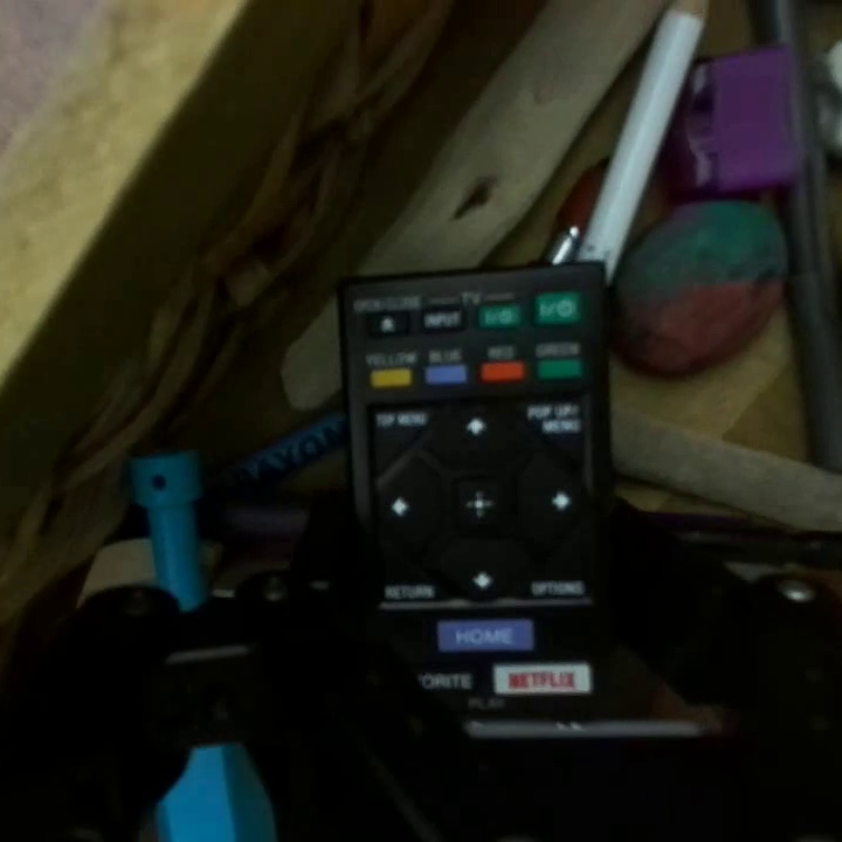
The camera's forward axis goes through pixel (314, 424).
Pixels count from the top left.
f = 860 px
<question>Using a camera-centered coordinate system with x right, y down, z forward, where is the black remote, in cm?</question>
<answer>[2.7, -1.4, 14.7]</answer>
